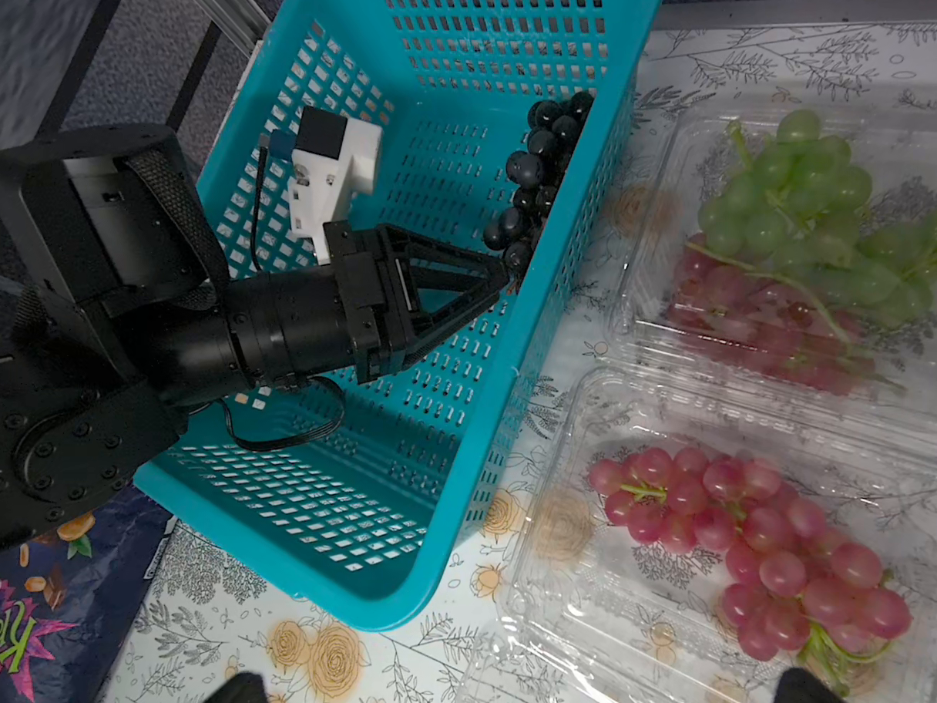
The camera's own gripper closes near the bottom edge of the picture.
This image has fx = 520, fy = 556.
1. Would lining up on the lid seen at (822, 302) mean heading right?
yes
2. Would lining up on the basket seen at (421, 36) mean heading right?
no
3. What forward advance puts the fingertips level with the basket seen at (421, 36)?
386 mm
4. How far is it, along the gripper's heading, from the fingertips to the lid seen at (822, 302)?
168 mm
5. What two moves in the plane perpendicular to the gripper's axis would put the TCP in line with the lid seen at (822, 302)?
139 mm right, 22 mm up
